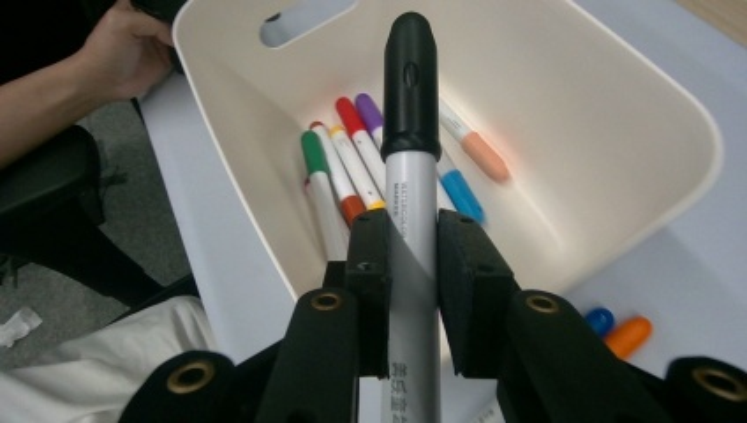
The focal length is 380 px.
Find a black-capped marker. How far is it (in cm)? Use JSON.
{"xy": [409, 133], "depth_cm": 10.2}
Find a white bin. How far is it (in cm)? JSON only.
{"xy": [670, 115], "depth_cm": 16.5}
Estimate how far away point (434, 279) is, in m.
0.09
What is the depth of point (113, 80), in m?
0.36
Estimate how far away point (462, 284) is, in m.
0.08
